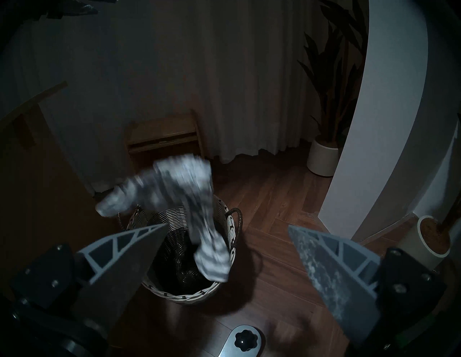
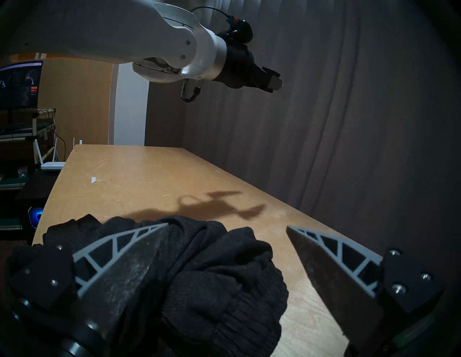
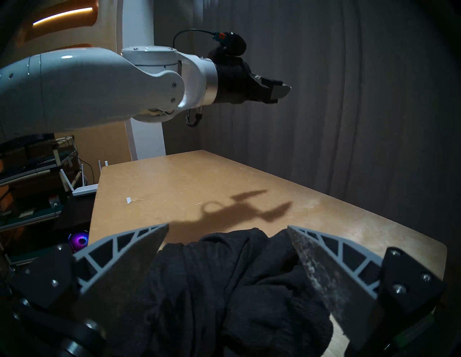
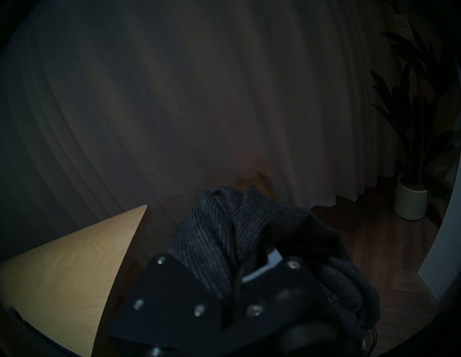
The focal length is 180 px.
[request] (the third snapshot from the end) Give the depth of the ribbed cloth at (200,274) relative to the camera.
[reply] Approx. 5.5 inches
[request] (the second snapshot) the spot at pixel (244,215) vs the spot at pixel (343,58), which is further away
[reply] The spot at pixel (343,58)
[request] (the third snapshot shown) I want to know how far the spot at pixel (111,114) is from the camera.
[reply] Approx. 6.9 inches
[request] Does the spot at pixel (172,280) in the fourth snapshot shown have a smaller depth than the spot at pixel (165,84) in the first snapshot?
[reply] Yes
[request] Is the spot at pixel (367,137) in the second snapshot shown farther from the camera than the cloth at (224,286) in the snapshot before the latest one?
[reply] Yes
